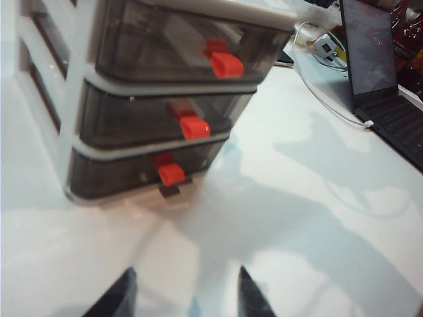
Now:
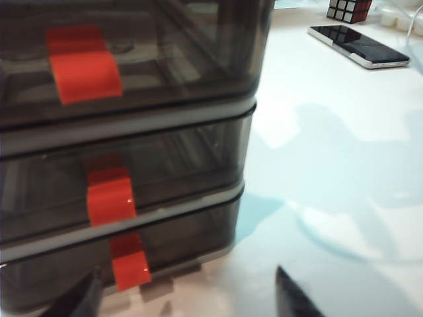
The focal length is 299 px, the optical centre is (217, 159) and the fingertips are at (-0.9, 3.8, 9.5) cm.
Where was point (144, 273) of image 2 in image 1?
[182, 175]
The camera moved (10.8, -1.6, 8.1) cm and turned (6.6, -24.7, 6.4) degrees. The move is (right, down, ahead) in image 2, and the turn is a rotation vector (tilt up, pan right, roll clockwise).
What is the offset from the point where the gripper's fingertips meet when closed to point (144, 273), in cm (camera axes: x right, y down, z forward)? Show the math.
Same point in image 1: (182, 175)
Lens distortion: small
With the camera's turn undone = (182, 175) rotated by (-6.6, 24.7, -6.4) degrees = (319, 208)
Shift in x = 319 - 144 = 175 px
Pixels from centre = 319 - 217 = 102 px
Depth = (focal length * move right - pixels from centre * move ahead) / shift = (299 * 10.8 - 102 * 8.1) / 175 = (3229.2 - 826.2) / 175 = 2403 / 175 = 13.7 cm
Right of the camera = (x - centre x) * depth / focal length = (144 - 217) * 13.7 / 299 = -3.3 cm
Down from the camera = (y - centre y) * depth / focal length = (273 - 159) * 13.7 / 299 = 5.2 cm
Offset = (right, down, depth) - fingertips = (-3.3, 5.2, 13.7) - (-0.9, 3.8, 9.5) = (-2.4, 1.4, 4.2) cm
If I closed now, would that point be between the fingertips? no
